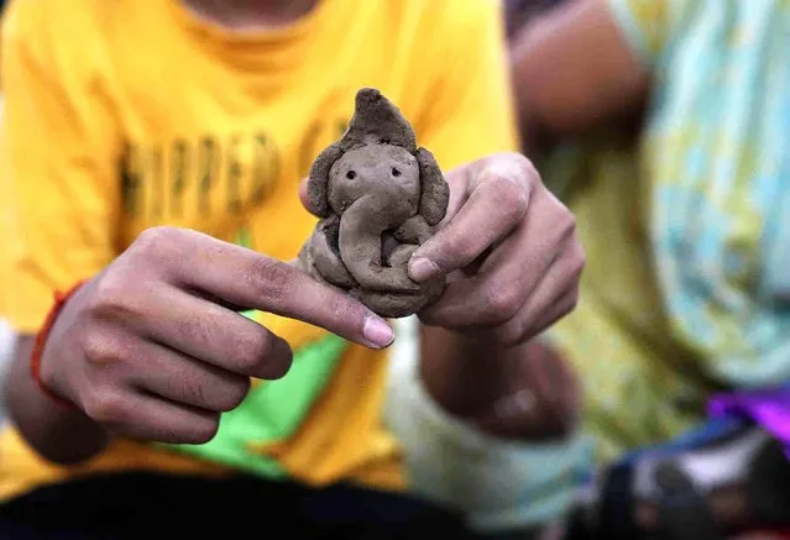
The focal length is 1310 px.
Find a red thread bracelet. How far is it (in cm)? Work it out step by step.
Pixel: (43, 340)
Edge pixels: (43, 393), (58, 292)
Span in the image = sqrt((58 - 43)**2 + (393 - 292)**2) = 102 px
True span ~ 3.8 cm
Depth = focal length * true span / span in the image = 1310 * 3.8 / 102 = 48.8 cm
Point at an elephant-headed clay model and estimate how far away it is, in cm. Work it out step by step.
Pixel: (373, 209)
Edge pixels: (373, 310), (376, 90)
Span in the image = sqrt((376 - 373)**2 + (310 - 90)**2) = 220 px
True span ~ 6.8 cm
Depth = focal length * true span / span in the image = 1310 * 6.8 / 220 = 40.5 cm
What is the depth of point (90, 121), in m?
0.536
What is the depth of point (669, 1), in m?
0.677
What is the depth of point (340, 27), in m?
0.553
